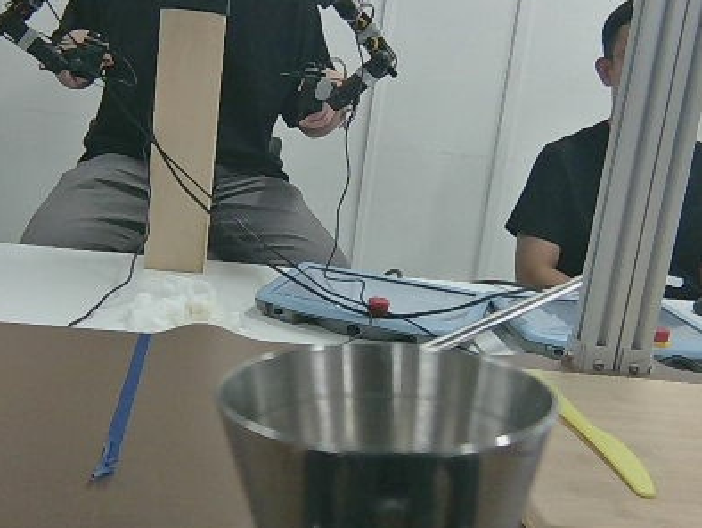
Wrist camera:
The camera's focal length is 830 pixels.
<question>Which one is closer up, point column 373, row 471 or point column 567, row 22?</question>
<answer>Point column 373, row 471.</answer>
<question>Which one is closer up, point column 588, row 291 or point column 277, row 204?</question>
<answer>Point column 588, row 291.</answer>
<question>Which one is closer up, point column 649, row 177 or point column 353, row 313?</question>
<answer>Point column 649, row 177.</answer>
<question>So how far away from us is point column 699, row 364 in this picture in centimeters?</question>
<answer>Approx. 110.7 cm.</answer>
